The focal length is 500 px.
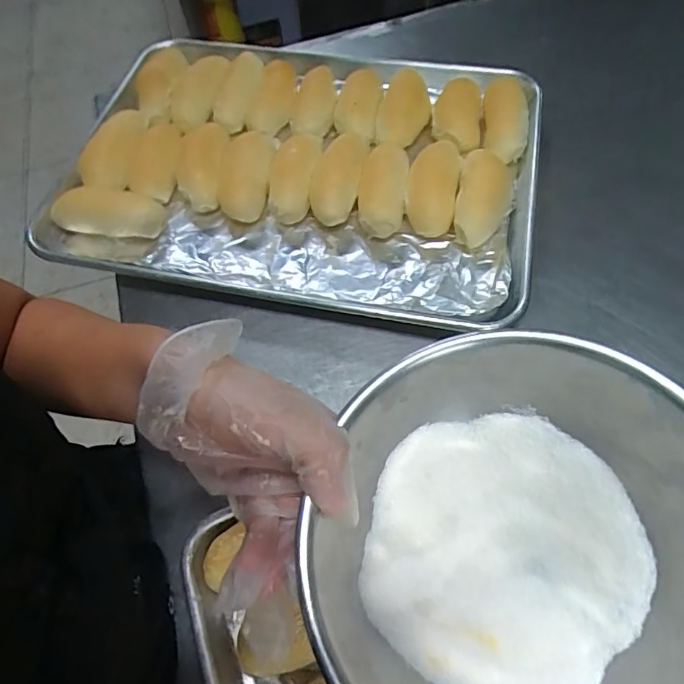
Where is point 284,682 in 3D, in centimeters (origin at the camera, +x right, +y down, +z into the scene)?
(-3.4, 20.4, 30.1)

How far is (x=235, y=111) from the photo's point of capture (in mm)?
557

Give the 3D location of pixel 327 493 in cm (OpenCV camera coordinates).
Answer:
(-0.6, 6.2, 20.6)

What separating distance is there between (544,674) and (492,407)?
0.118 metres

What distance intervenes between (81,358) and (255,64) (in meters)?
0.456

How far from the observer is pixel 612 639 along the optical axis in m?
0.216

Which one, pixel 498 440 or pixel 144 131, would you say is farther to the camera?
pixel 144 131

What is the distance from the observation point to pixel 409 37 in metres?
0.670

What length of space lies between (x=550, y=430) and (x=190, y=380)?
0.582ft

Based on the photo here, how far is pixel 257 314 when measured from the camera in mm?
440

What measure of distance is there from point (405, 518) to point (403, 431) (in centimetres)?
4.2

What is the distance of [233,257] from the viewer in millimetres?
464

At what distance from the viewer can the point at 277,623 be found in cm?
18.6

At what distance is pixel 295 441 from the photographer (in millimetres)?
200

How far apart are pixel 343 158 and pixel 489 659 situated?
16.58 inches

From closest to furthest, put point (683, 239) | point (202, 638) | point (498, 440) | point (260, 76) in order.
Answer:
point (498, 440), point (202, 638), point (683, 239), point (260, 76)

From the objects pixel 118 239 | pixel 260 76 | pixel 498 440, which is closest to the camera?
pixel 498 440

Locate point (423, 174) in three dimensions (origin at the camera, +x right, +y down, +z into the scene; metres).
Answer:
(0.076, -0.155, 0.464)

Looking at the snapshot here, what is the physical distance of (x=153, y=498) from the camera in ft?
1.206

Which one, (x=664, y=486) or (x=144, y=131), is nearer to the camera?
(x=664, y=486)

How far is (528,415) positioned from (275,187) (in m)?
0.334

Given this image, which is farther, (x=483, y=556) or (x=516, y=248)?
(x=516, y=248)

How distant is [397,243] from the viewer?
46.5 centimetres
